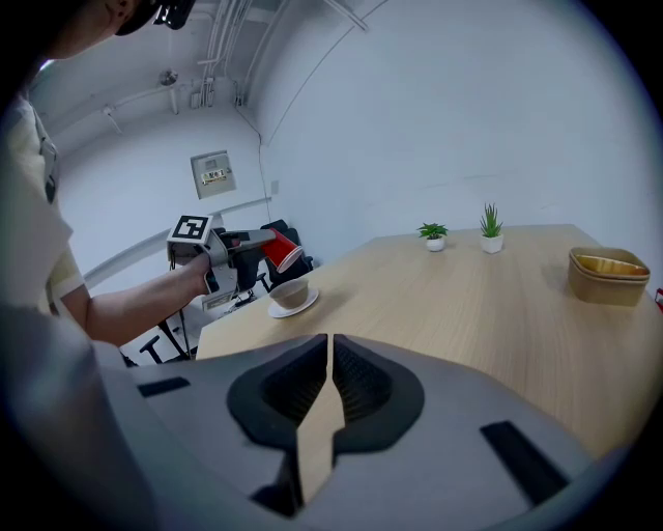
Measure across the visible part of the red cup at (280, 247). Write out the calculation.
Physical size: about 5.4 cm
Opposite edges: (272, 261), (287, 238)
Size in pixels = sqrt((287 - 272)^2 + (261 - 238)^2) = 27 px
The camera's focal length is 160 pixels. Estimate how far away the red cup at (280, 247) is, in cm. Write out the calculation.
Distance = focal length * physical size / size in pixels = 160 * 5.4 / 27 = 32.0 cm
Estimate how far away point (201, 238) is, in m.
0.204
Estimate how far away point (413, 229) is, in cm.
79.8
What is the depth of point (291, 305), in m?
0.393
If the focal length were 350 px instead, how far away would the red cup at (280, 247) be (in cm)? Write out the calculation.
Distance = focal length * physical size / size in pixels = 350 * 5.4 / 27 = 70.0 cm
